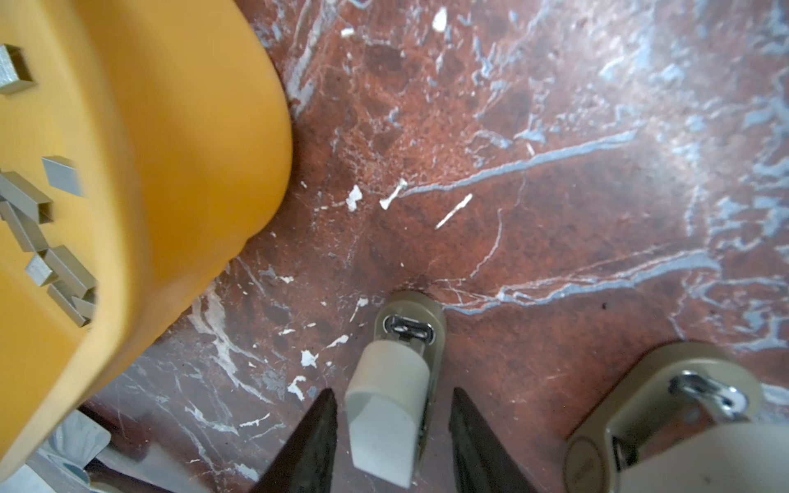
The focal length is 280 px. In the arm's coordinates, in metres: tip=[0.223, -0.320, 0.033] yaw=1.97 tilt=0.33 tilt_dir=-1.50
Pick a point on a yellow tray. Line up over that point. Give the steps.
Yellow tray: pixel (154, 100)
Spot straight below the gripper: (409, 352)
Gap right in the image ≈ -0.029 m
Gap up in the image ≈ 0.085 m
Image right, in the arm's axes = (cos(yaw), sin(yaw)) = (cos(1.97), sin(1.97)) = (-0.389, 0.921)
Image up, in the arm's axes = (-sin(yaw), cos(yaw)) = (-0.921, -0.389)
Move = gap right × image right + gap up × image up = -0.029 × (-0.389, 0.921) + 0.085 × (-0.921, -0.389) = (-0.067, -0.060) m
Goal = tip + move = (0.223, -0.320) + (-0.067, -0.060) = (0.156, -0.380) m
Distance to move = √((-0.067)² + (-0.060)²) = 0.090 m
Lined up before moving (within 0.02 m)? 0.090 ≥ 0.02, so no
